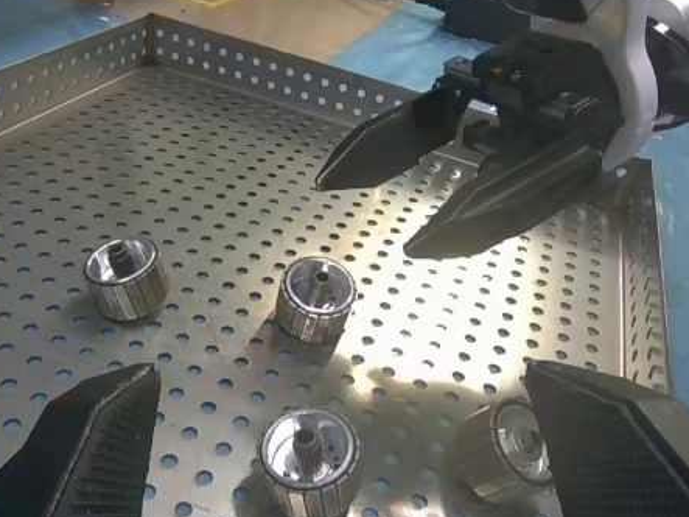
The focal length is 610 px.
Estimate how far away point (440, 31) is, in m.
0.702
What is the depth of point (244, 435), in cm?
23.8
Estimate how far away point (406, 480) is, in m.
0.233
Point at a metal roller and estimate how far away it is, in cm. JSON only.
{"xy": [125, 271], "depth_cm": 27.0}
